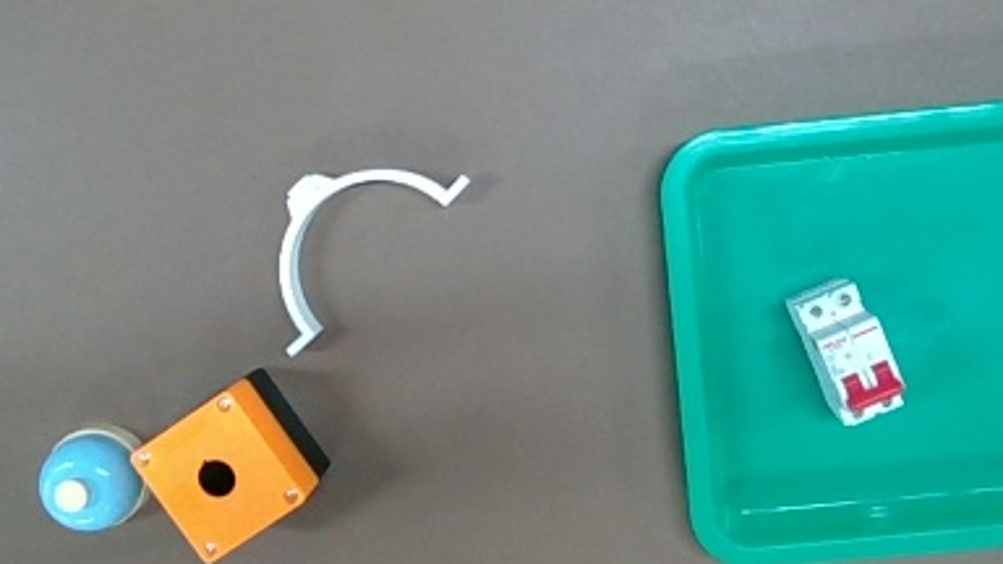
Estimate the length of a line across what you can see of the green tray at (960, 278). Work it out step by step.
Real size ≈ 26.1 cm
Opposite edges: (945, 109), (986, 546)
Size in pixels = sqrt((986 - 945)^2 + (546 - 109)^2) = 439 px
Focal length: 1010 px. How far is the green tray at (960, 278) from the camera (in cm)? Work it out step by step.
Depth = focal length * real size / size in pixels = 1010 * 26.1 / 439 = 60.0 cm
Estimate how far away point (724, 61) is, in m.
0.597
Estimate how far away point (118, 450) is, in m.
0.598
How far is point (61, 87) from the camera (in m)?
0.609
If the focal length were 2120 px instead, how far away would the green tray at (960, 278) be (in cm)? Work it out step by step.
Depth = focal length * real size / size in pixels = 2120 * 26.1 / 439 = 126.0 cm
